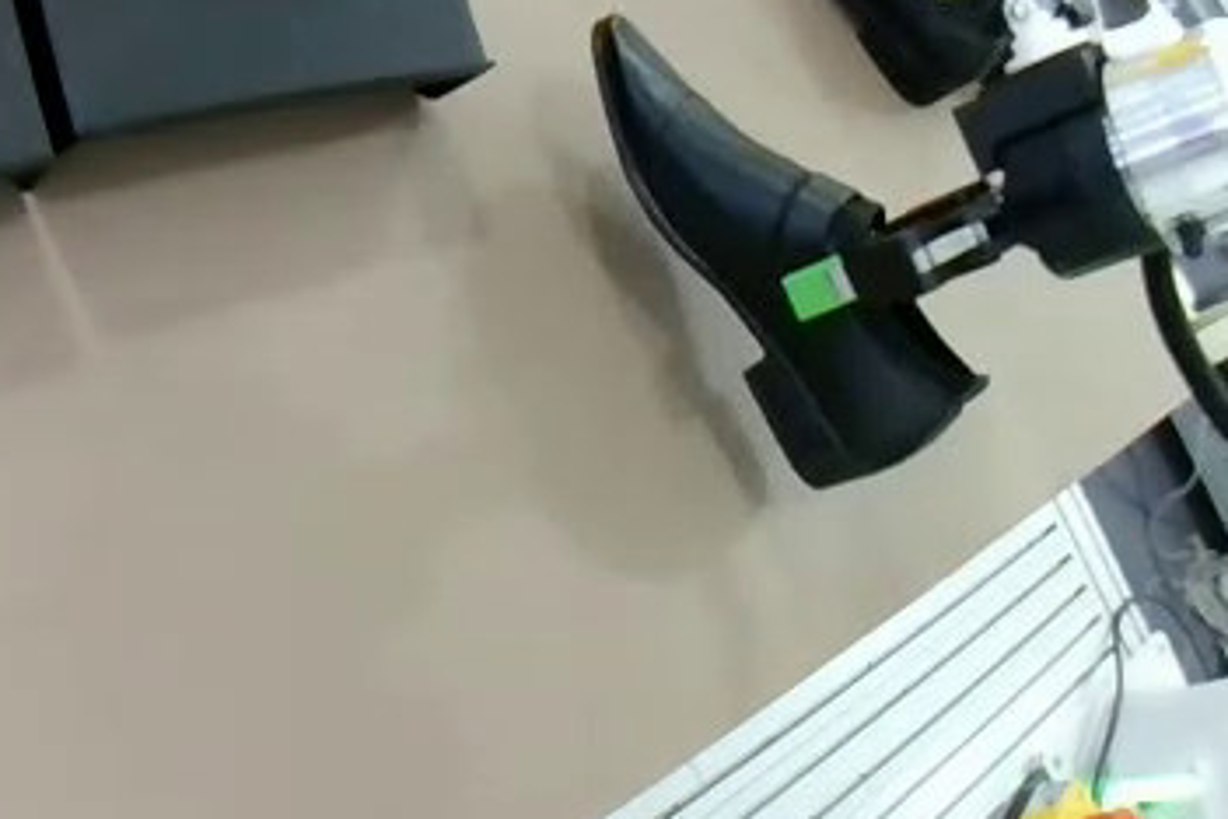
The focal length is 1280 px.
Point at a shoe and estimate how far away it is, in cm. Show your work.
Location: (858, 383)
Opposite edges: (700, 272), (844, 186)
Span in pixels = √((844 - 700)² + (272 - 186)²) = 168 px
True span ≈ 8.3 cm
Depth = focal length · true span / span in pixels = 1280 · 8.3 / 168 = 63.2 cm
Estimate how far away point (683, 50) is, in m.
0.759
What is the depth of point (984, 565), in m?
0.972
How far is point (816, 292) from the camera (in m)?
0.570
